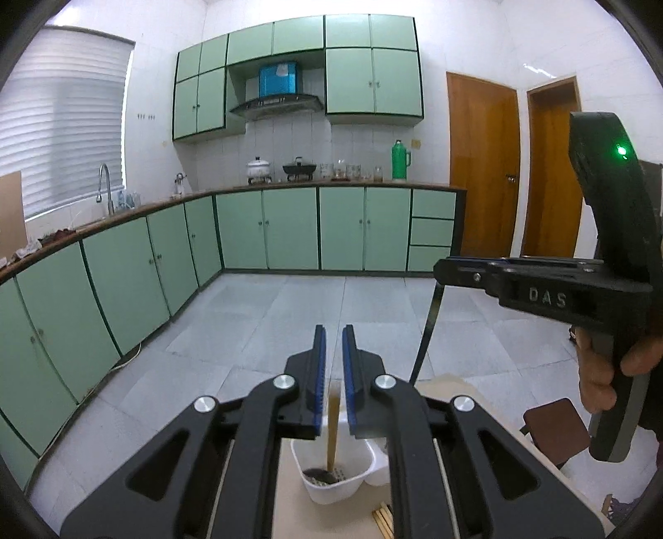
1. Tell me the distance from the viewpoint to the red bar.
red bar not found
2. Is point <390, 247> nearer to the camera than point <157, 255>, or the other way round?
point <157, 255>
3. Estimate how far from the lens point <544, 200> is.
1.97 m
